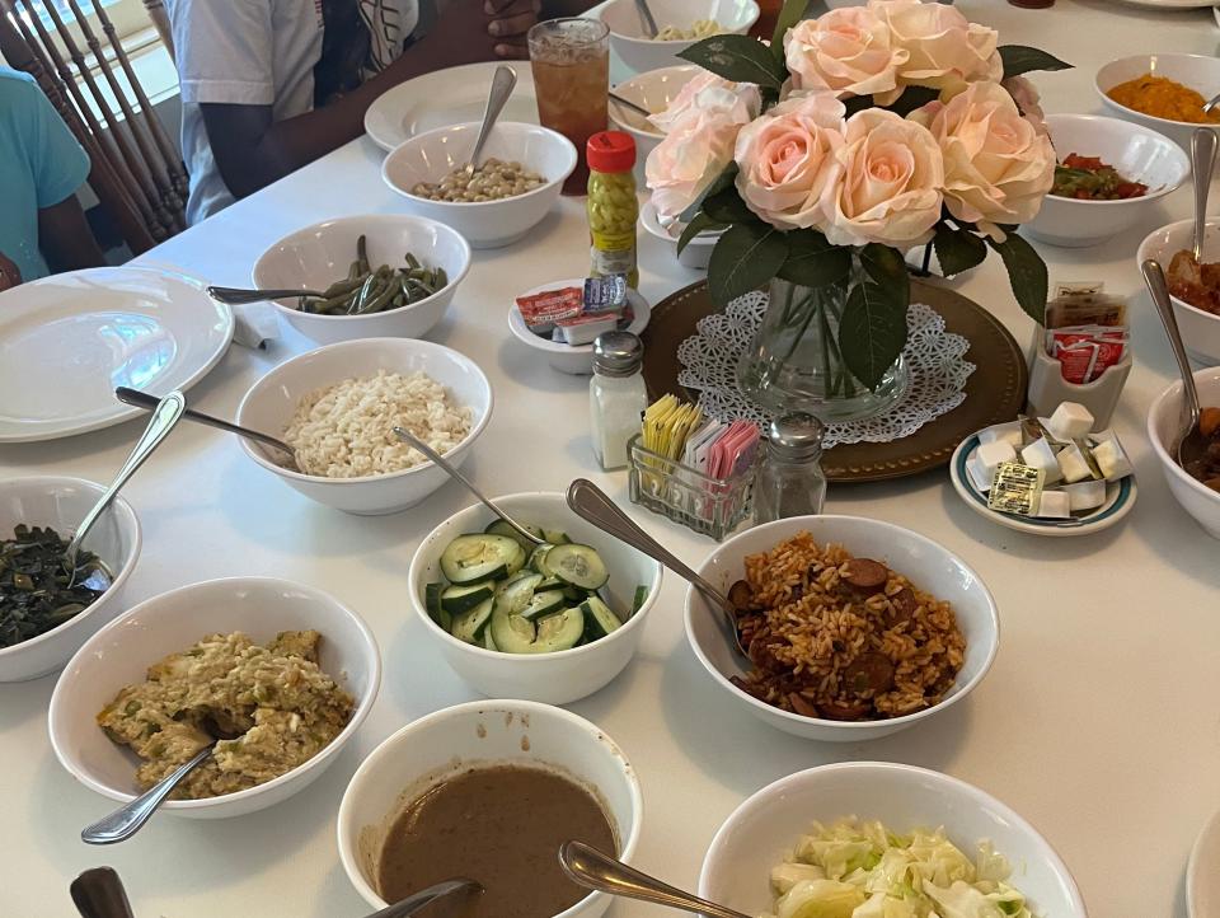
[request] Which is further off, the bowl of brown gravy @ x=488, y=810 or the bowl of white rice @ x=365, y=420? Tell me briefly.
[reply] That would be the bowl of white rice.
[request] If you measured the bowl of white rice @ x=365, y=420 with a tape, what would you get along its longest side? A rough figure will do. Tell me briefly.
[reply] It's about 19 centimetres long.
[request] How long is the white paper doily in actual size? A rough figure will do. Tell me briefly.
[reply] It's 22 centimetres long.
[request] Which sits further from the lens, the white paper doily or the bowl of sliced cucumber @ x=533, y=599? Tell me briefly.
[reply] I think the white paper doily.
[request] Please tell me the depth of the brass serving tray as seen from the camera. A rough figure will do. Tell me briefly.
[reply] That's 110 centimetres.
